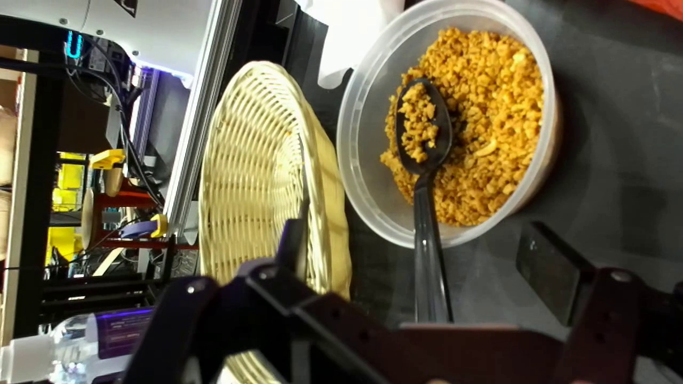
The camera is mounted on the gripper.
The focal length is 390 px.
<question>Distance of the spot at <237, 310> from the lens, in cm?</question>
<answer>10.9 cm</answer>
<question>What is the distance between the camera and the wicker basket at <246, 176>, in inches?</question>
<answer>13.5 in</answer>
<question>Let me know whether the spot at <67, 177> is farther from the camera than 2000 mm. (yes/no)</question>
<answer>yes</answer>
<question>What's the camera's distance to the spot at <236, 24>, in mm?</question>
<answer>437 mm</answer>
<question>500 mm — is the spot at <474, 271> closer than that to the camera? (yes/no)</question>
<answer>yes</answer>
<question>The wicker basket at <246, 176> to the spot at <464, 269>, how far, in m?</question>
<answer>0.207 m</answer>
